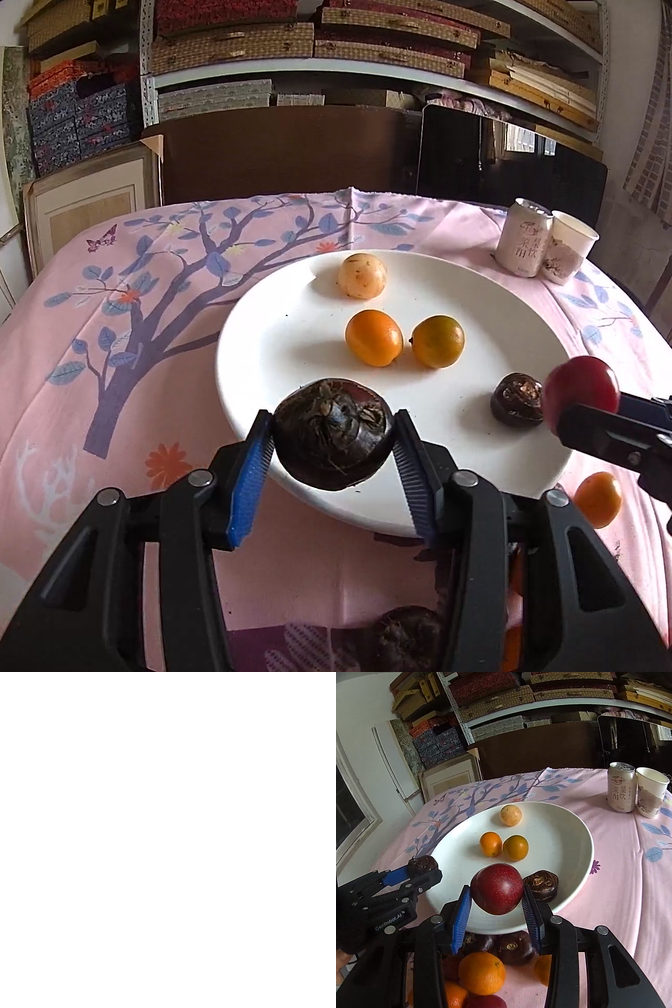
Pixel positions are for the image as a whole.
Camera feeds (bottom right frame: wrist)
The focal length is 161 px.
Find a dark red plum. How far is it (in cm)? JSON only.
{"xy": [497, 888], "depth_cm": 10.7}
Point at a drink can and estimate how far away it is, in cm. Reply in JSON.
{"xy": [621, 786], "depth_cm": 20.8}
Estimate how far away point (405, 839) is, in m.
0.433
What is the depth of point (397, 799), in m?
1.183
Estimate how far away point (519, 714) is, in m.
0.803
